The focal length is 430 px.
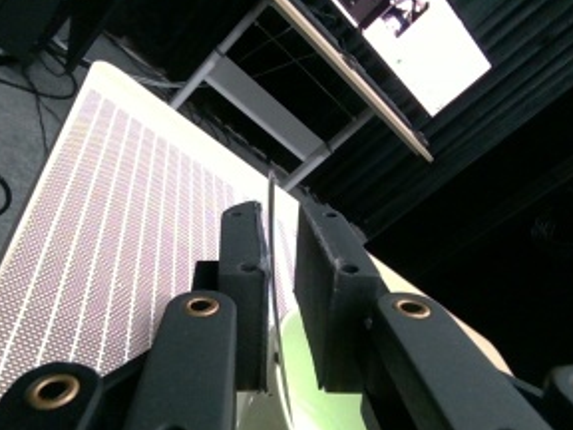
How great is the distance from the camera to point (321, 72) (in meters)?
2.097

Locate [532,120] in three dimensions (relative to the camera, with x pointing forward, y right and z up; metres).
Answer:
(1.523, 0.814, 0.316)

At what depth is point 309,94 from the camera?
216.6cm

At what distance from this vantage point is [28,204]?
0.207 meters

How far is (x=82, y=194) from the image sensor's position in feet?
0.794

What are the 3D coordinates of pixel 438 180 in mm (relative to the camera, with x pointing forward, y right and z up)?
(2616, 877, 204)

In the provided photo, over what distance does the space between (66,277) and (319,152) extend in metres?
1.997

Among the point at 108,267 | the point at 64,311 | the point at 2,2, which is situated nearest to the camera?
the point at 64,311

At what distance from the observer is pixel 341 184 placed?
2665mm

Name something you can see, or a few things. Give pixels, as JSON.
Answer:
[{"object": "handle", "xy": [271, 269]}]

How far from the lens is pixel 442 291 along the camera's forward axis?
5.982ft

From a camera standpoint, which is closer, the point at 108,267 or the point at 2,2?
the point at 108,267

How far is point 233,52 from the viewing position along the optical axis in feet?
6.557

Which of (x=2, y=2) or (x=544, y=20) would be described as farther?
(x=544, y=20)

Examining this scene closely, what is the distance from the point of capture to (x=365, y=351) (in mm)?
78

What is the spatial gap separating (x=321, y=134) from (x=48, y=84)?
1345 millimetres

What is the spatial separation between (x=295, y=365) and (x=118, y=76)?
0.290m

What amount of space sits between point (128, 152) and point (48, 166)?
2.99 inches
